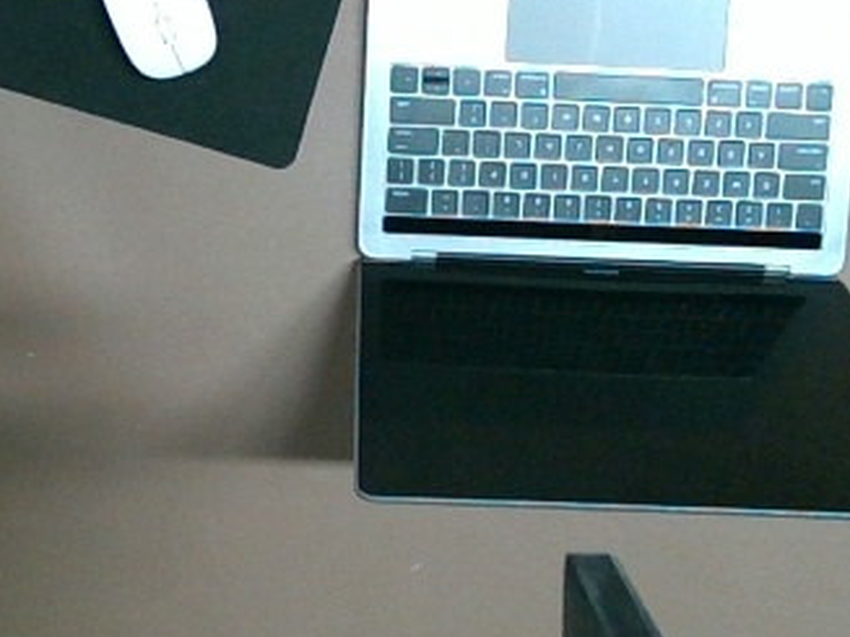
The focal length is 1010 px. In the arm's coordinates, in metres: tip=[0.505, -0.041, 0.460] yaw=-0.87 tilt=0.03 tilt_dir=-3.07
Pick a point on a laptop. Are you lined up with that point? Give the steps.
Laptop: pixel (606, 318)
Where the gripper would land: (331, 219)
Gap right in the picture ≈ 0.159 m
Gap up in the picture ≈ -0.054 m
Picture right, in the arm's axes = (cos(yaw), sin(yaw)) = (cos(-0.87), sin(-0.87)) = (0.645, -0.764)
Picture up, in the arm's axes = (-sin(yaw), cos(yaw)) = (0.764, 0.645)
Move = gap right × picture right + gap up × picture up = 0.159 × (0.645, -0.764) + (-0.054) × (0.764, 0.645) = (0.061, -0.156) m
New position = tip + move = (0.505, -0.041) + (0.061, -0.156) = (0.566, -0.197) m
Distance to move = √(0.061² + (-0.156)²) = 0.168 m
Lined up (within 0.02 m)? 0.168 ≥ 0.02, so no
